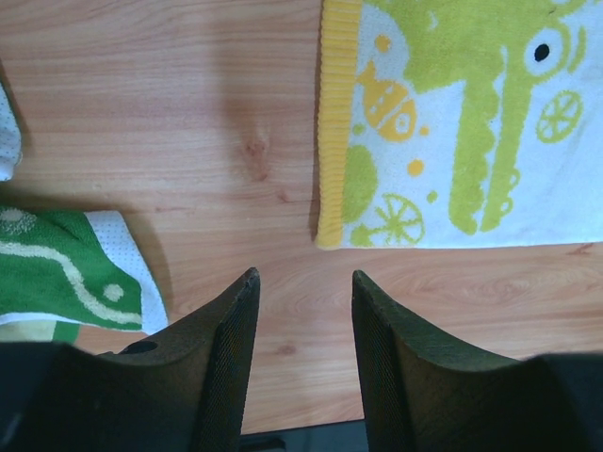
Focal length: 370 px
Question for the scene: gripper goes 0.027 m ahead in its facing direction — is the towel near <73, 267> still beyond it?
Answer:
Yes
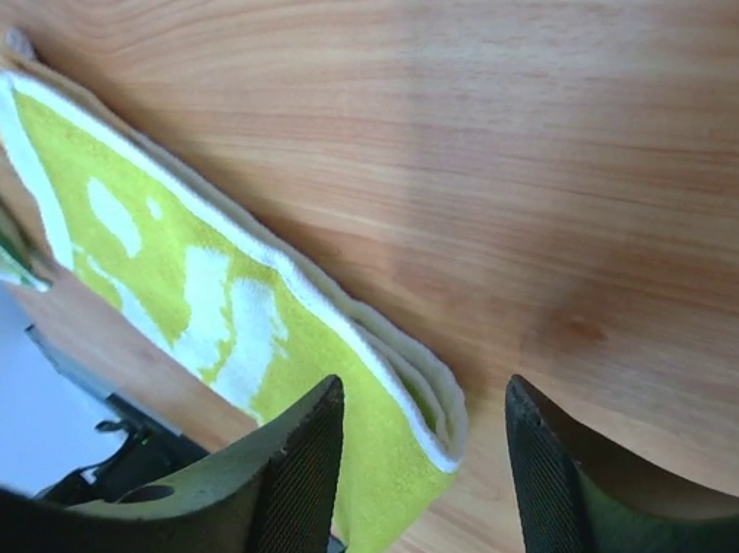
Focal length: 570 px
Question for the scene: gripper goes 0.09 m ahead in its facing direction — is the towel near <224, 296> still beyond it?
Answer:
No
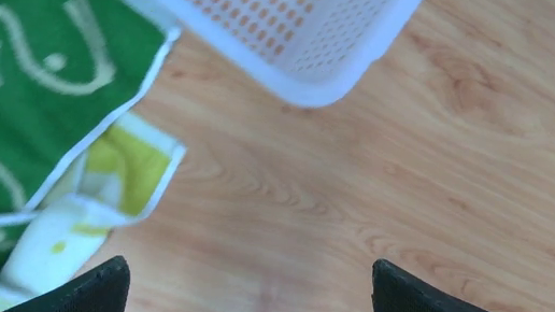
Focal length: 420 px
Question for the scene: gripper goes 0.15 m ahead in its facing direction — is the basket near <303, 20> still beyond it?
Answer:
Yes
